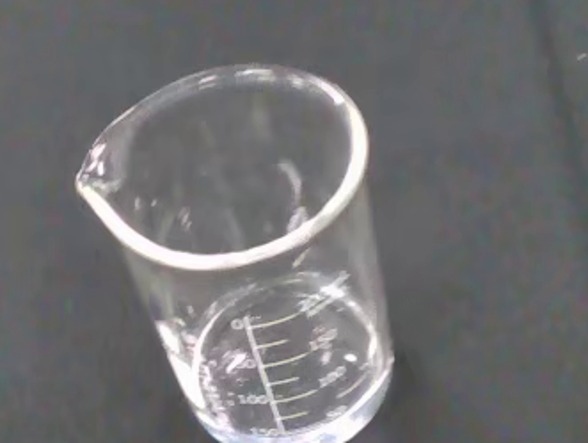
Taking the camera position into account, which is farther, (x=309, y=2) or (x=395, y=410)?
(x=309, y=2)

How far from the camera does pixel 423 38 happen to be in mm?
423

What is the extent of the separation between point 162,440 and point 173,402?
1.3 cm

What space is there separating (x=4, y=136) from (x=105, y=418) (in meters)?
0.145

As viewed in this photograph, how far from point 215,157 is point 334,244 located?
0.053 meters

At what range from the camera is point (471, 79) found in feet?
1.329

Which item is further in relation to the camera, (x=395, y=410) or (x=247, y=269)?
(x=395, y=410)

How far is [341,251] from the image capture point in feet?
0.863

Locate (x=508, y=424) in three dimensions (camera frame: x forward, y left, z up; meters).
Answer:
(0.313, -0.060, -0.057)

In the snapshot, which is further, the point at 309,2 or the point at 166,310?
the point at 309,2

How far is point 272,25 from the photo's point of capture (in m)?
0.443

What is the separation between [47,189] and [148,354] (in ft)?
0.299

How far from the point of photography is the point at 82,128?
0.422m

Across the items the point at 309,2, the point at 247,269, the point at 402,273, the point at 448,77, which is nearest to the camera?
the point at 247,269

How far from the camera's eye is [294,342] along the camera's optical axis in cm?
27.4

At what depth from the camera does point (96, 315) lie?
14.19 inches

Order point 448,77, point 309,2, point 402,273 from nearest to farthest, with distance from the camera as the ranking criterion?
point 402,273 < point 448,77 < point 309,2

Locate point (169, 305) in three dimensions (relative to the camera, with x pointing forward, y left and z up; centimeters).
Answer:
(26.4, 3.0, -2.1)

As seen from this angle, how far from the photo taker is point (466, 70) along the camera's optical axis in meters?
0.409

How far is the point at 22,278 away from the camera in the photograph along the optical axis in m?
0.377

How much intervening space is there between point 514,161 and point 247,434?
0.139m

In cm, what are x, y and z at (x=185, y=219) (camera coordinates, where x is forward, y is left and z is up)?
(29.8, 3.0, 0.1)
